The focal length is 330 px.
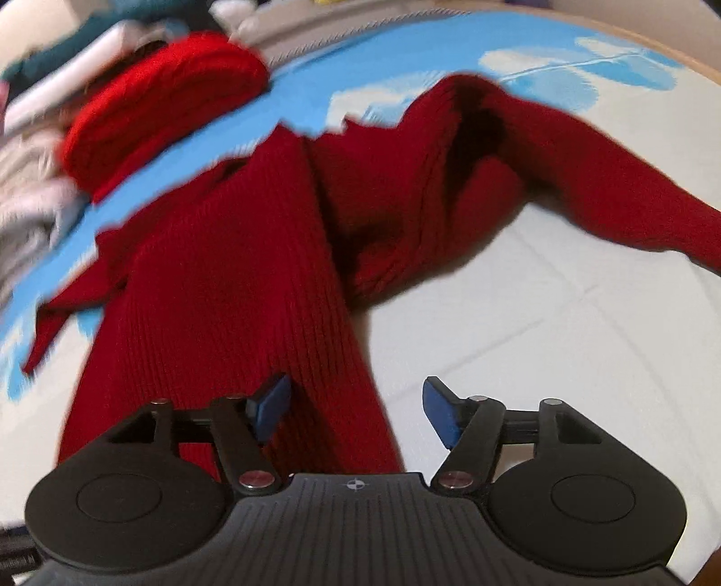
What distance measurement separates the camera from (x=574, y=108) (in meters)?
0.312

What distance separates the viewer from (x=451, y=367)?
19.0 cm

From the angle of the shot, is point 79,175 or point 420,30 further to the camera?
point 420,30

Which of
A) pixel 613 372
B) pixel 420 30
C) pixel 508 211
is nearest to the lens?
pixel 613 372

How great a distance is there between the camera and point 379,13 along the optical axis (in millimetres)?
990

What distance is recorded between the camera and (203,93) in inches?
25.04

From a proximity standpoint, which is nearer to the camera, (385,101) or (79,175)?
(385,101)

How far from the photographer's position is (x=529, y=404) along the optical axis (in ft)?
0.529

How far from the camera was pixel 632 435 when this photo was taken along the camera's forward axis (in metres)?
0.123

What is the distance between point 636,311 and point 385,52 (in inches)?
30.99

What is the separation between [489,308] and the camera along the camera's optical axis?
0.669ft

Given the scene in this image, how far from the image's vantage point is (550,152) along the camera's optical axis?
7.86 inches

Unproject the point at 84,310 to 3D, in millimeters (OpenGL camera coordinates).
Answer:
(-405, -12, -385)

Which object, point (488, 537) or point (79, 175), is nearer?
point (488, 537)

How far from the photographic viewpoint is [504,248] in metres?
0.226

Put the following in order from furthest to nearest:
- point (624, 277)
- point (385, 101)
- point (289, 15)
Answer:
1. point (289, 15)
2. point (385, 101)
3. point (624, 277)

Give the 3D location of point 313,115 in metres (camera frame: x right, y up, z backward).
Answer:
(-0.070, 0.308, -0.496)

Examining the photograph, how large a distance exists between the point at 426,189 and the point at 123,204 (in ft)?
2.243

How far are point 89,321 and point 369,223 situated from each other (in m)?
0.415

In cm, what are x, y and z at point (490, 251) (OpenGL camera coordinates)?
(9.7, 3.7, -22.9)

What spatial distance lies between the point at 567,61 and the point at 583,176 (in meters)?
0.464

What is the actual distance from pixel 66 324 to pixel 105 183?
19.68 inches

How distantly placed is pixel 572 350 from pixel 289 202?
0.626ft
